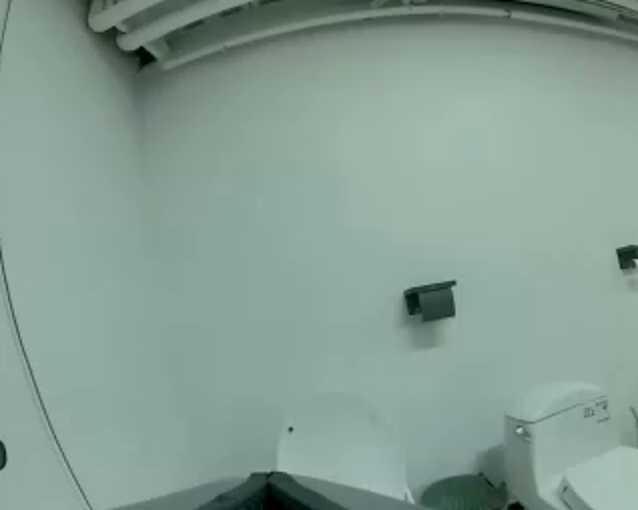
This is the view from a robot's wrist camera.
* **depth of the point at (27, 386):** 496 mm
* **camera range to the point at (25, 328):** 559 mm
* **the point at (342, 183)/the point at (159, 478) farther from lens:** the point at (342, 183)
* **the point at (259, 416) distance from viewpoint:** 1119 mm
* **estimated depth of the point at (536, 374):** 1122 mm
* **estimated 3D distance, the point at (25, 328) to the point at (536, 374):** 1837 mm
